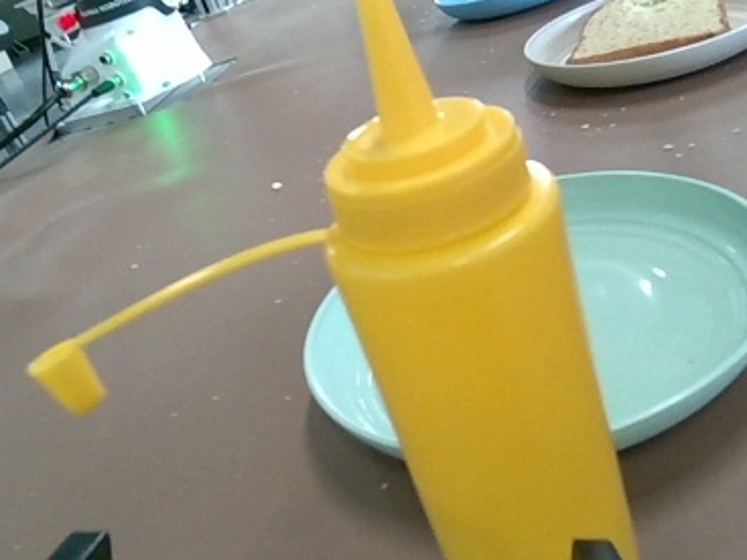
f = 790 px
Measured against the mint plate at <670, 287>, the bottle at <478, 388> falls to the left in the image.
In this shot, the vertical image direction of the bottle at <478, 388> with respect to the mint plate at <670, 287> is down.
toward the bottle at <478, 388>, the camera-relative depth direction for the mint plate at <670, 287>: closer
